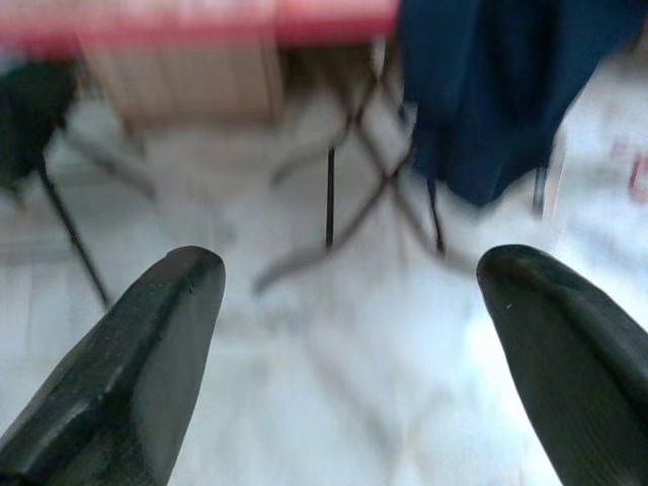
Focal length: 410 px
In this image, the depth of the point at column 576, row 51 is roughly 27.8 cm.
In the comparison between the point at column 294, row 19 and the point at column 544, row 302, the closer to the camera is the point at column 544, row 302.
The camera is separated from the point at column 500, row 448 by 75.3 cm.
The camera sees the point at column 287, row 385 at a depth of 84.0 cm.
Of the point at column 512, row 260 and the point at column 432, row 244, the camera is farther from the point at column 432, row 244.
